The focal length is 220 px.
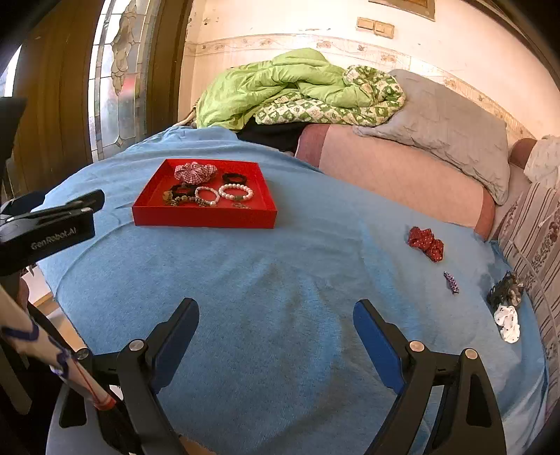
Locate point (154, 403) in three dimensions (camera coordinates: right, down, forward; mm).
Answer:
(-36, 48, 42)

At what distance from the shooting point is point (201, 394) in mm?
142

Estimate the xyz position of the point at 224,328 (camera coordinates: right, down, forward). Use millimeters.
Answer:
(-52, 86, 198)

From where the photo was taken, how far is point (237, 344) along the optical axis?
187mm

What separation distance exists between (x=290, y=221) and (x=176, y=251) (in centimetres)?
20.6

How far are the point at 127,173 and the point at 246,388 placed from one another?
1.782 ft

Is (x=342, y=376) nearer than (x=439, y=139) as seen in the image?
Yes

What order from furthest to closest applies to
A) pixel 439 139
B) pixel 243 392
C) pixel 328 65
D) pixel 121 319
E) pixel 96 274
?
pixel 328 65, pixel 439 139, pixel 96 274, pixel 121 319, pixel 243 392

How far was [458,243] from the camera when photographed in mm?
440

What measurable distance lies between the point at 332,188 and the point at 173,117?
3.663ft

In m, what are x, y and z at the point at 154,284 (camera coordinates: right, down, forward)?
(-0.144, 0.050, 0.221)

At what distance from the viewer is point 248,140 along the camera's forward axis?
2.470 ft

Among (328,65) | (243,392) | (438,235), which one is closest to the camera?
(243,392)

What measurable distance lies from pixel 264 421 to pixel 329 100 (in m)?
0.812

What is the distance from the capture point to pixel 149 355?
6.1cm

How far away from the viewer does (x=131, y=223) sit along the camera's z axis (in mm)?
297

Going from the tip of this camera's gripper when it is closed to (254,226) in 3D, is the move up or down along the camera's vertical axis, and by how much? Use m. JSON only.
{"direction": "up", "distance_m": 0.061}

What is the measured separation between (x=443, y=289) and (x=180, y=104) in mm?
1491

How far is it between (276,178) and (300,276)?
1.110ft

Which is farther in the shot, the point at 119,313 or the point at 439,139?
the point at 439,139

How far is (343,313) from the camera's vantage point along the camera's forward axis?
23.6cm

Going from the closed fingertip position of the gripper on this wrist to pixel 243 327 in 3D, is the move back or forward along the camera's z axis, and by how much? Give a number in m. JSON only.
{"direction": "forward", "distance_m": 0.074}

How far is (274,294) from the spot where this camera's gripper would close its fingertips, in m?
0.119

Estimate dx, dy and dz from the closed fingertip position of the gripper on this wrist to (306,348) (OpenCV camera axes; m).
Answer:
(0.028, 0.069, 0.063)

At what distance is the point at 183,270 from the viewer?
9.76 inches

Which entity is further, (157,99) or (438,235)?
(157,99)

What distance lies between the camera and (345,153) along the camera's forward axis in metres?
0.642
